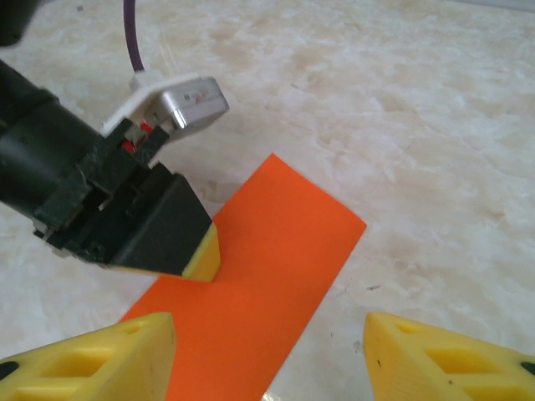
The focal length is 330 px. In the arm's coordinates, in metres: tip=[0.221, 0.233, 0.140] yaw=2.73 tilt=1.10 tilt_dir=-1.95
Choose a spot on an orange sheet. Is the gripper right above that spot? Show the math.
Orange sheet: at (288, 237)
Spot straight below the gripper: (280, 392)
Gap right in the image ~ 0.010 m
Gap up in the image ~ 0.106 m
Image right, in the arm's axes = (cos(yaw), sin(yaw)) = (cos(2.73), sin(2.73)) = (-0.916, 0.400)
Image up, in the arm's axes = (-sin(yaw), cos(yaw)) = (-0.400, -0.916)
Move = gap right * image right + gap up * image up = 0.010 * (-0.916, 0.400) + 0.106 * (-0.400, -0.916) = (-0.052, -0.093) m
Goal = tip + move = (0.221, 0.233) + (-0.052, -0.093) = (0.169, 0.140) m
Distance to move = sqrt((-0.052)**2 + (-0.093)**2) = 0.107 m
Lined up (within 0.02 m)? 0.107 >= 0.02, so no
